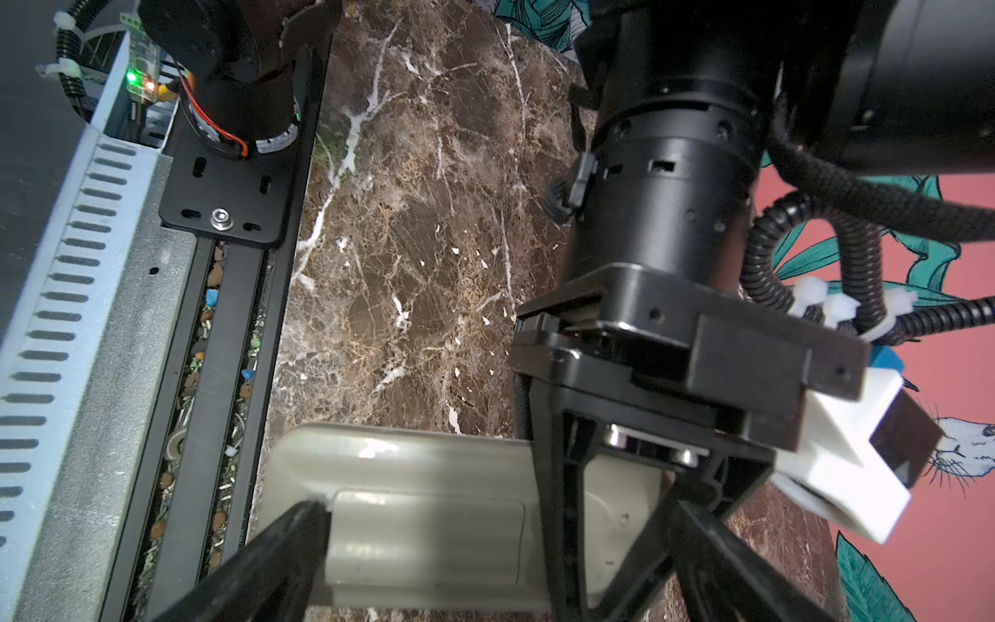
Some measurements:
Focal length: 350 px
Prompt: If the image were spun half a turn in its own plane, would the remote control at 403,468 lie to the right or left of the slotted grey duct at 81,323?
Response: left

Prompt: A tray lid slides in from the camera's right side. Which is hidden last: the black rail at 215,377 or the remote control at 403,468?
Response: the black rail

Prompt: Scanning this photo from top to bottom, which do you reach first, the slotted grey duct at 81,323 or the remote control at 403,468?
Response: the slotted grey duct

